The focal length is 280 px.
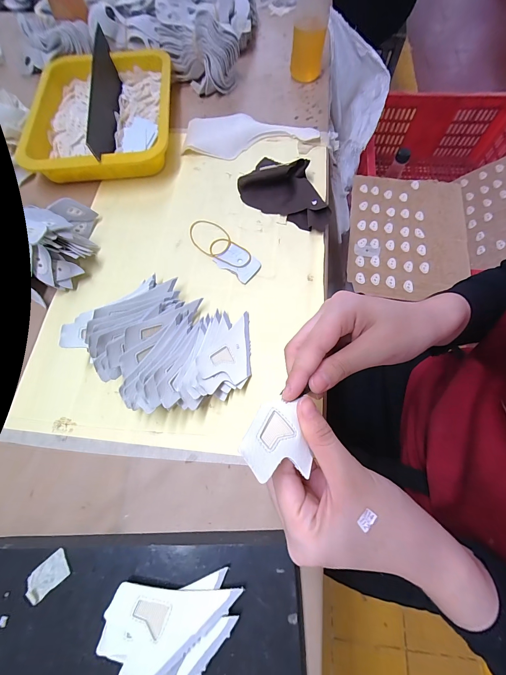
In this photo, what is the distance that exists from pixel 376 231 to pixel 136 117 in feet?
1.594

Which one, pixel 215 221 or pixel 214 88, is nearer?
pixel 215 221

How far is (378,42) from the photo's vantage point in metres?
1.012

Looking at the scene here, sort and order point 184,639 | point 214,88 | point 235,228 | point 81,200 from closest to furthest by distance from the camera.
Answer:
point 184,639 → point 235,228 → point 81,200 → point 214,88

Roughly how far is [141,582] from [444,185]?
0.868 meters

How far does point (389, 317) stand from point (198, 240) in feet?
0.825

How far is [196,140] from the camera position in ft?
1.369

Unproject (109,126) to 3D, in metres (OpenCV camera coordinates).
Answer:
(-0.203, -0.298, 0.394)

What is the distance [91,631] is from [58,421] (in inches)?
6.66

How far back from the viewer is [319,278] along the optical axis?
1.065 feet

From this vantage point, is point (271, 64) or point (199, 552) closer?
point (199, 552)

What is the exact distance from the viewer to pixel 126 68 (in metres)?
0.448

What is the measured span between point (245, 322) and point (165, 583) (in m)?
0.231

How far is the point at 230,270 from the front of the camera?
337 mm

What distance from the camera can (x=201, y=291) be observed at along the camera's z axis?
323 mm

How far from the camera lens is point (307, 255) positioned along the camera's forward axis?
33.7 cm

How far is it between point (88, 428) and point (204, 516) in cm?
14.2

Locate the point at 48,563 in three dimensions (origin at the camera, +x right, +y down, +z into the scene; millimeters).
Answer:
(-159, 176, 217)

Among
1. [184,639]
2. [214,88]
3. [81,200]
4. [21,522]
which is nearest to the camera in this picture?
[184,639]

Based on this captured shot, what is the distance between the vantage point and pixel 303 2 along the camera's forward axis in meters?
0.399

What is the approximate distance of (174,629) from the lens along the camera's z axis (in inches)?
7.60

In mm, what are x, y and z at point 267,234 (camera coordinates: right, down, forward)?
(18, -130, 353)

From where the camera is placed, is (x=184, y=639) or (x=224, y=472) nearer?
(x=184, y=639)
